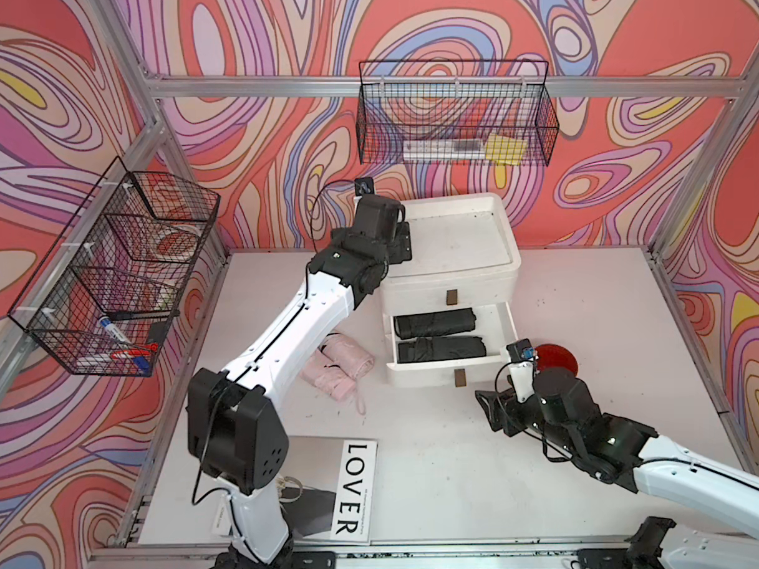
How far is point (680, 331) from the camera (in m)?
1.069
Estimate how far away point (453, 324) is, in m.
0.925
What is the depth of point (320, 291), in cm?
56.6
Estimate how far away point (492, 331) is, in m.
0.960
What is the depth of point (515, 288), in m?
0.906
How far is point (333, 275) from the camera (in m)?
0.587
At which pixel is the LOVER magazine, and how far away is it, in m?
(328, 488), 0.802 m
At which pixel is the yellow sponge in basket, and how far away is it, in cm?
(509, 149), 92.6 cm
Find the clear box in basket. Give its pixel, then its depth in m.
(448, 149), 0.828 m
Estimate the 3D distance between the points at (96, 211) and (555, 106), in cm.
89.6
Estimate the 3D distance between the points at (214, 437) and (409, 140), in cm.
75.9
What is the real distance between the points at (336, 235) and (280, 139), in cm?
38.5
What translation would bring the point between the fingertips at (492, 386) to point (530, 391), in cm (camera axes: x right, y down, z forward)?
4.5, -1.1, -9.3
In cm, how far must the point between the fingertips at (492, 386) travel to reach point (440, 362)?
10.5
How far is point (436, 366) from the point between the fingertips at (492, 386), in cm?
10.7
